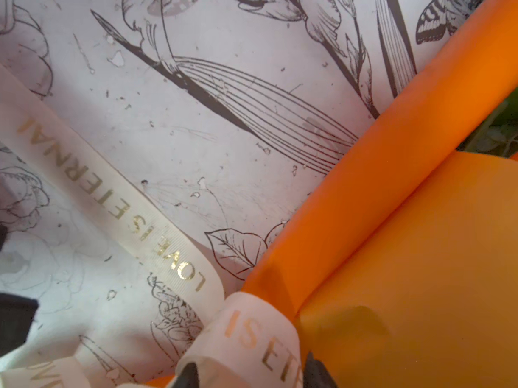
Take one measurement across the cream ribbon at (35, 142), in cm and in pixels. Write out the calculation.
True size: about 2.4 cm
Endpoints: (22, 158), (58, 117)
Size in the image = sqrt((58 - 22)^2 + (158 - 117)^2) = 55 px
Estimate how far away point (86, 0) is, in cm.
14.2
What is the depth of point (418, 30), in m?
0.21
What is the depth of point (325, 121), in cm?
18.4
